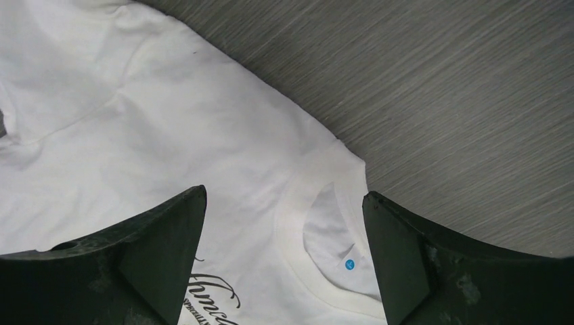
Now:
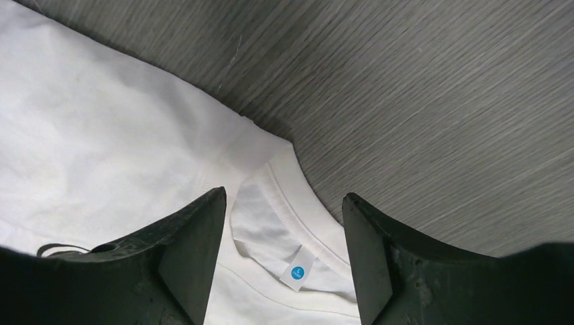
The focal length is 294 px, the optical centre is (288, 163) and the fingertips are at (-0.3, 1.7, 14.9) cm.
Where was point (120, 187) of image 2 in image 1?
[231, 177]
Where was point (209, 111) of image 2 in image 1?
[316, 132]
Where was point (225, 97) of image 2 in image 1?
[329, 124]
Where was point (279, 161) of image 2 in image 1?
[353, 173]
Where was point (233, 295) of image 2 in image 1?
[282, 288]
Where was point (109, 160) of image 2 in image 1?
[234, 155]
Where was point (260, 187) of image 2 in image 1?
[335, 192]
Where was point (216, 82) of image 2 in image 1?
[325, 114]
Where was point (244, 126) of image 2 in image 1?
[336, 146]
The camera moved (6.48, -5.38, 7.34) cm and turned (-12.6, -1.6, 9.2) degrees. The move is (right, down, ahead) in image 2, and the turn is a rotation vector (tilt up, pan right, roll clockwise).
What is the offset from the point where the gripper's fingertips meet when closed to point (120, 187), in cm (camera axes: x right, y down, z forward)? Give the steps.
Match in image 1: (231, 177)
Lens distortion: small
Corrected for the turn = (231, 177) rotated by (12.6, 1.6, -9.2) degrees = (237, 121)
Parallax in x = 237 − 120 = 117 px
Pixels from centre = 237 − 288 = -51 px
Depth = (focal length × move right − pixels from centre × move ahead) / parallax = (294 × 6.48 − (-51) × 7.34) / 117 = (1905.12 − (-374.34)) / 117 = 2279.46 / 117 = 19.5 cm
Right of the camera ≈ -11.3 cm
Down from the camera ≈ 1.6 cm
From the fingertips = (right, down, depth) − fingertips = (-11.3, 1.6, 19.5) − (-0.3, 1.7, 14.9) = (-11.0, -0.1, 4.6) cm
Between the fingers? no
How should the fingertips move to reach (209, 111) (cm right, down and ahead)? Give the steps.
Match in image 1: (316, 132)
Lens distortion: small
Corrected for the turn = (316, 132) rotated by (12.6, 1.6, -9.2) degrees = (315, 59)
Parallax in x = 315 − 209 = 106 px
Pixels from centre = 315 − 288 = 27 px
Depth = (focal length × move right − pixels from centre × move ahead) / parallax = (294 × 6.48 − 27 × 7.34) / 106 = (1905.12 − 198.18) / 106 = 1706.94 / 106 = 16.1 cm
Right of the camera = (x − centre x) × depth / focal length = (209 − 288) × 16.1 / 294 = -4.3 cm
Down from the camera = (y − centre y) × depth / focal length = (111 − 163) × 16.1 / 294 = -2.8 cm
From the fingertips = (right, down, depth) − fingertips = (-4.3, -2.8, 16.1) − (-0.3, 1.7, 14.9) = (-4.0, -4.5, 1.2) cm
Between the fingers? no
